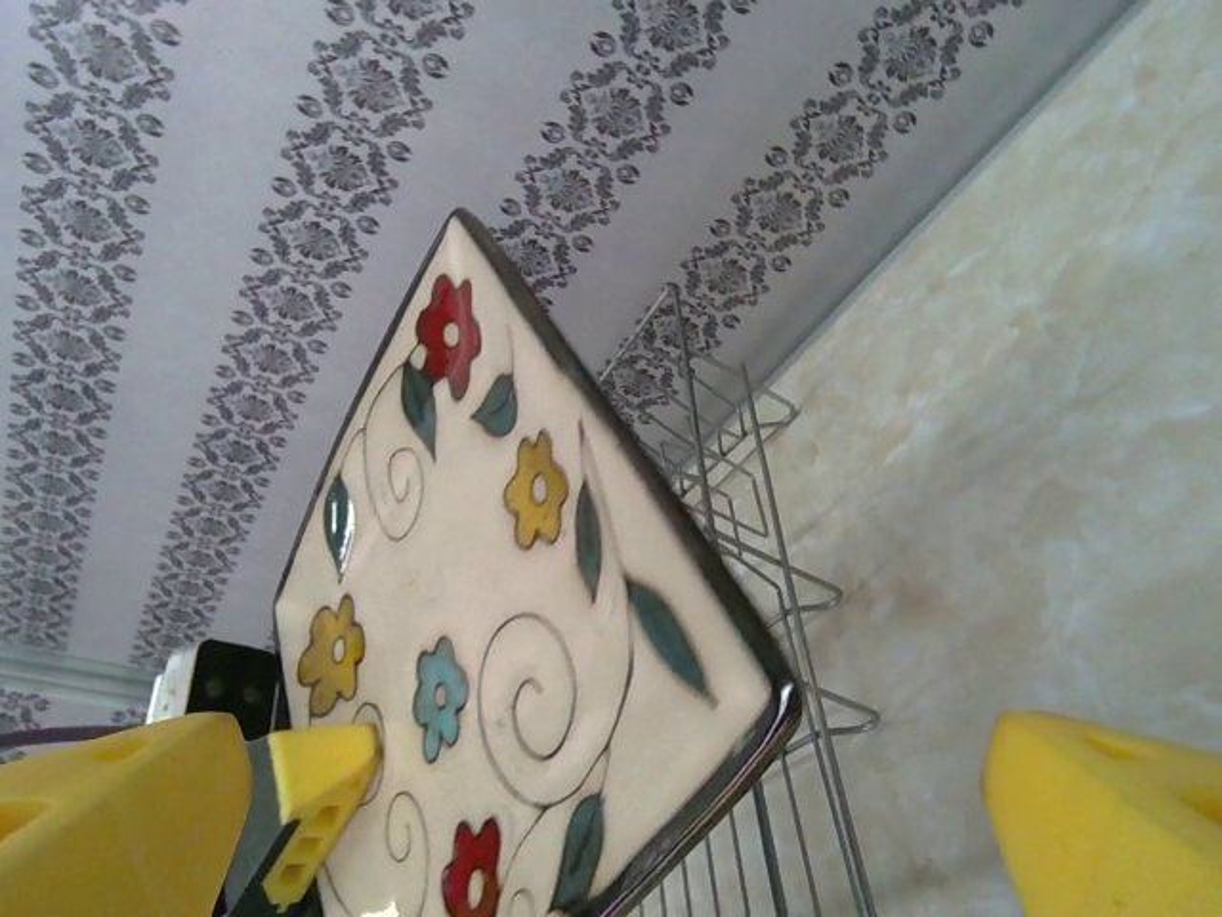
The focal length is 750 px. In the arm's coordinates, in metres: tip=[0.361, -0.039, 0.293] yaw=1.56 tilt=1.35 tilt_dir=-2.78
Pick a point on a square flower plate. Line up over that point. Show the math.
Square flower plate: pixel (503, 597)
Going straight down, the gripper lands: right of the picture
Error right in the picture ≈ -0.097 m
Error up in the picture ≈ 0.075 m
Picture right, in the arm's axes = (cos(yaw), sin(yaw)) = (cos(1.56), sin(1.56)) = (0.011, 1.000)
Picture up, in the arm's axes = (-sin(yaw), cos(yaw)) = (-1.000, 0.011)
Move = error right × picture right + error up × picture up = -0.097 × (0.011, 1.000) + 0.075 × (-1.000, 0.011) = (-0.076, -0.096) m
New position = tip + move = (0.361, -0.039) + (-0.076, -0.096) = (0.285, -0.135) m
Length of the move = √((-0.076)² + (-0.096)²) = 0.122 m
Lined up already (within 0.02 m)? 0.122 ≥ 0.02, so no
